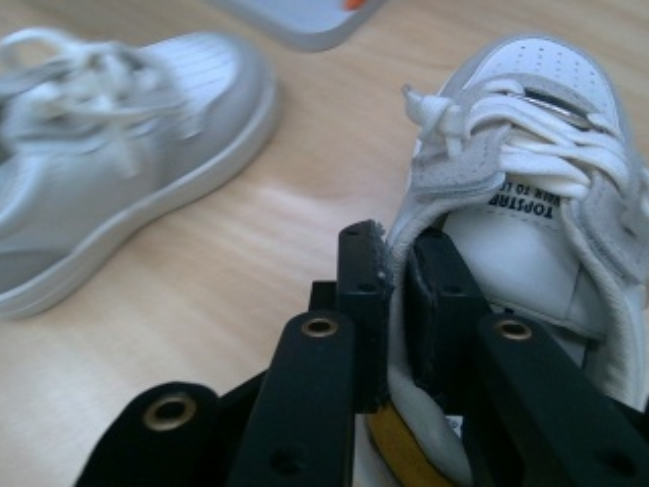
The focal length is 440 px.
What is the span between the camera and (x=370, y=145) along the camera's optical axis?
0.717ft

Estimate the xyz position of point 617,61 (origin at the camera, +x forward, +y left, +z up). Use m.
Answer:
(0.233, -0.163, 0.101)

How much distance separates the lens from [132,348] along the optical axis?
0.602ft

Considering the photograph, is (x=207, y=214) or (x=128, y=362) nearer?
(x=128, y=362)

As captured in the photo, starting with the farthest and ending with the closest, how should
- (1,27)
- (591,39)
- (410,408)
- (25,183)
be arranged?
(1,27) > (591,39) > (25,183) > (410,408)

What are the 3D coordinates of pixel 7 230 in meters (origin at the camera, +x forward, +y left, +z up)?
(0.151, 0.104, 0.004)

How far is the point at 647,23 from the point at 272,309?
26.9 centimetres

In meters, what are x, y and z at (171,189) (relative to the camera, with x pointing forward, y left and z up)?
(0.192, 0.065, 0.023)

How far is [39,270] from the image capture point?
0.172 meters

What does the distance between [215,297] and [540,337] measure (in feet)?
0.480

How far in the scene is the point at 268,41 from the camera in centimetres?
25.4

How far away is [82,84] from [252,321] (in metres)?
0.106

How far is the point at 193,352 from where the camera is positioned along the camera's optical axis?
181 millimetres

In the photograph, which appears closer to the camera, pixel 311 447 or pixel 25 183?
pixel 311 447

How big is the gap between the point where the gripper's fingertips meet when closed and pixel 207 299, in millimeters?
103

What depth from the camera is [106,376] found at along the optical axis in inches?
7.06

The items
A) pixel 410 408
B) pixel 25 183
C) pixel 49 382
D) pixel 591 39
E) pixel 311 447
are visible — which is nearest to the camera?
pixel 311 447

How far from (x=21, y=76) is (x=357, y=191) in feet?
0.439

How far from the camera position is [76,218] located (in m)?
0.167

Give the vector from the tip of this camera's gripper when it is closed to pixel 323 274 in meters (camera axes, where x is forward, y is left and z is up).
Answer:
(0.079, 0.017, -0.007)

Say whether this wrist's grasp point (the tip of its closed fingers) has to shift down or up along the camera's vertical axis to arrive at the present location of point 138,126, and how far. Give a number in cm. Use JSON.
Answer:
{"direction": "up", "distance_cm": 4.9}

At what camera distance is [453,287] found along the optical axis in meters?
0.078

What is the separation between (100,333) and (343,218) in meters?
0.113

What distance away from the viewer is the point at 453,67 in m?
0.237

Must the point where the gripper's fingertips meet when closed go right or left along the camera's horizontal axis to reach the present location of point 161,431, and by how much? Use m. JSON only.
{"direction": "left", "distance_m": 0.037}

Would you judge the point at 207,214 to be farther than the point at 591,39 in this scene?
No

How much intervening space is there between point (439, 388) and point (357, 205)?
133 mm
